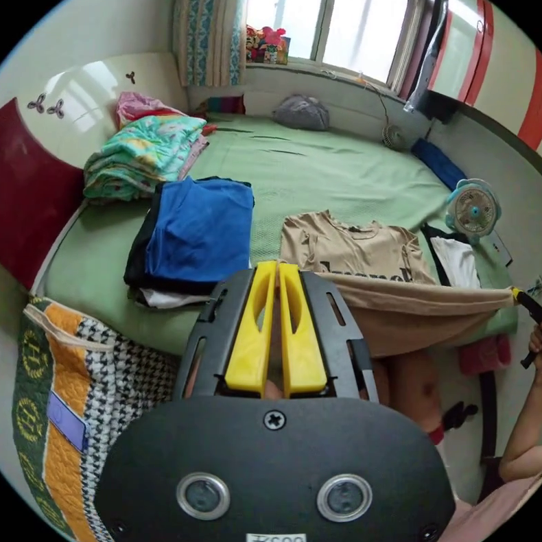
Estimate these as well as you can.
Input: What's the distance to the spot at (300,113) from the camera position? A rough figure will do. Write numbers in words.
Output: one hundred twelve centimetres
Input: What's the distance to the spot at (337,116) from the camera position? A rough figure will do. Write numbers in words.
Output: one hundred twenty-four centimetres
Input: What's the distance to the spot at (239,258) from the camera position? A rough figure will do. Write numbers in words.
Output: forty-four centimetres
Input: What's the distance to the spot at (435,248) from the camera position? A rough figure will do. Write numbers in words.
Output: fifty-five centimetres
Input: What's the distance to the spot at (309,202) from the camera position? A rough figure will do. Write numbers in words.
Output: sixty-five centimetres
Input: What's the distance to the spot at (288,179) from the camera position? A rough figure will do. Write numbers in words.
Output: seventy-three centimetres
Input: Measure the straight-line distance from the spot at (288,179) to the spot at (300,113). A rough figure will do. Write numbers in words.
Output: eighty-eight centimetres
